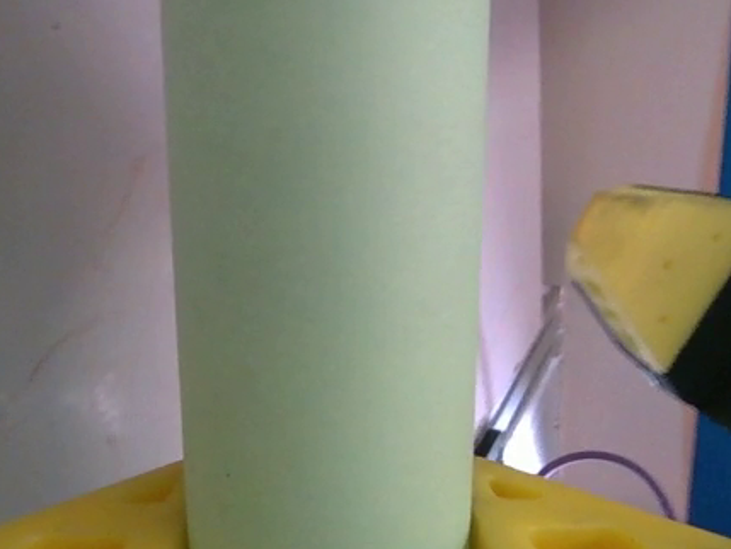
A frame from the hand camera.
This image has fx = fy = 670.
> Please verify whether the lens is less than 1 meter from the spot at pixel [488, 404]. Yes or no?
Yes
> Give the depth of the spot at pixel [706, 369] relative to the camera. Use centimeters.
21.7 centimeters
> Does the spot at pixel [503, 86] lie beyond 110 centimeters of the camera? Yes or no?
No
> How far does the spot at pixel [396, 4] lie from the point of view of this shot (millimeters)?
51 millimeters
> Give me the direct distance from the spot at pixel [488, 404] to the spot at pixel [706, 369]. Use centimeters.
29.3 centimeters
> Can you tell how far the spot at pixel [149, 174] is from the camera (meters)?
0.183 meters
